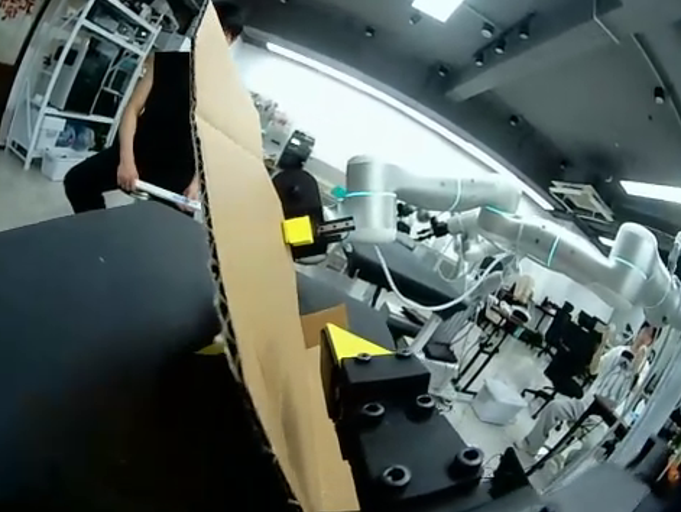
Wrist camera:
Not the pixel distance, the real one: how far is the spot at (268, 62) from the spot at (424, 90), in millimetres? About 2657 millimetres apart.
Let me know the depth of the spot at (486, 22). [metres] Estimated at 2.279 metres.
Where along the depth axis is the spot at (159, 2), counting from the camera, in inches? About 84.9 inches.
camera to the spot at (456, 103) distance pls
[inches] Looks like 169.3 inches.
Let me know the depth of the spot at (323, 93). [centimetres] 451.1 centimetres.
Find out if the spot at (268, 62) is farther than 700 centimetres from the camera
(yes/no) No.
